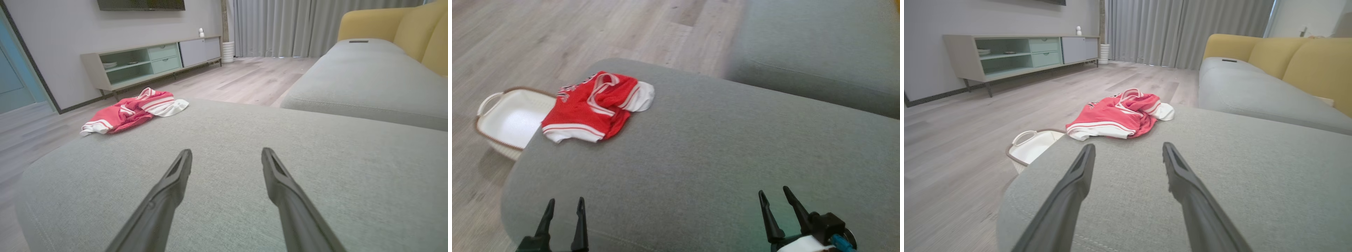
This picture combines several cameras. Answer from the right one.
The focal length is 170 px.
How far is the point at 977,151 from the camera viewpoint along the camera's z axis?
2.862ft

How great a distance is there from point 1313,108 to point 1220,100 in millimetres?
363

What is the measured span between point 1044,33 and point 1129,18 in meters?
2.077

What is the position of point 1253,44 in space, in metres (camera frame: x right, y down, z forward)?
(1.783, -1.273, 2.351)

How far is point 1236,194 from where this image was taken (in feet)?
0.779

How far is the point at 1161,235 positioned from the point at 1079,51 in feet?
9.084

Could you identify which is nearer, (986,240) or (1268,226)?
(1268,226)

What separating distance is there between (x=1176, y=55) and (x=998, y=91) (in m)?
3.318

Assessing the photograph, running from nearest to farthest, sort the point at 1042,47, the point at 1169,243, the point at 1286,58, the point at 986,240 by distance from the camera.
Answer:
the point at 1169,243 → the point at 986,240 → the point at 1286,58 → the point at 1042,47

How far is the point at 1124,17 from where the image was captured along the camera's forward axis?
366.5cm

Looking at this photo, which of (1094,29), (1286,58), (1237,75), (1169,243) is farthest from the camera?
(1094,29)

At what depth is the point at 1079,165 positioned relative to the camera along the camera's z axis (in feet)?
0.299

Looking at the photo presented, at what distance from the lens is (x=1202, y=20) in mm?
3223

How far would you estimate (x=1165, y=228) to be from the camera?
20.6cm

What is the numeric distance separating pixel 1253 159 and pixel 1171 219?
0.199m

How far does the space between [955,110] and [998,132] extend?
24.05 inches

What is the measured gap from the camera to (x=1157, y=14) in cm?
343.2

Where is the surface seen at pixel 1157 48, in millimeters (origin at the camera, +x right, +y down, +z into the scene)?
(640, -1853, 3718)

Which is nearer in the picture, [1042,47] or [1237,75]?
[1237,75]

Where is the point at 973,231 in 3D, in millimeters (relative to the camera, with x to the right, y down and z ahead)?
(-499, 317, 524)

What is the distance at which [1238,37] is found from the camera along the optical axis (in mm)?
2450

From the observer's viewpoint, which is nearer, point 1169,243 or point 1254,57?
point 1169,243

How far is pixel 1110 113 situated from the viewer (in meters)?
0.374
